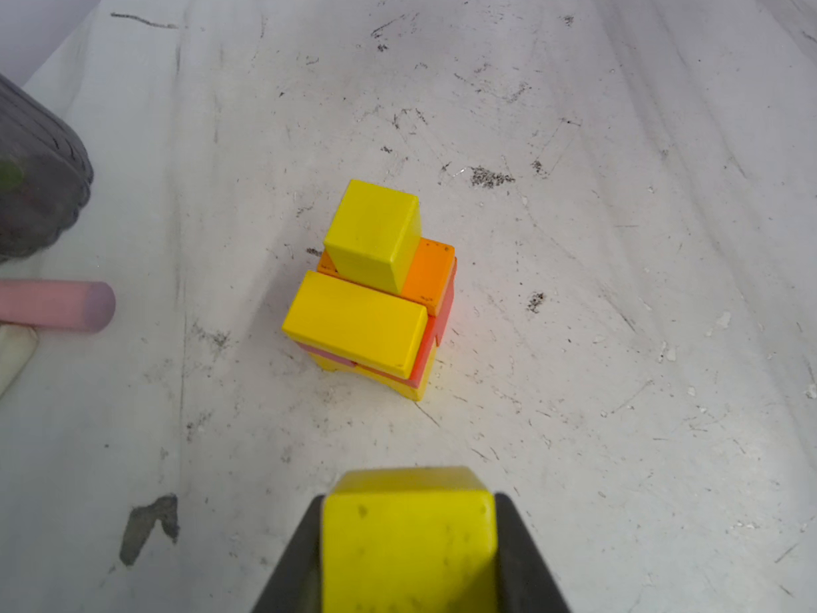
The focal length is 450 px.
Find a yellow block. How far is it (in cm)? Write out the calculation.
Position in the image: (409, 524)
Edge pixels: (321, 570), (495, 570)
Apparent span = 495 - 321 = 174 px
Actual span: about 2.8 cm
Distance = focal length * actual span / apparent span = 450 * 2.8 / 174 = 7.2 cm
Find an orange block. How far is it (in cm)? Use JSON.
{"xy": [436, 254], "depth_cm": 20.2}
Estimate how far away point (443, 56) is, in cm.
34.2
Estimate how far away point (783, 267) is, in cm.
24.9
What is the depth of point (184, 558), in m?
0.211
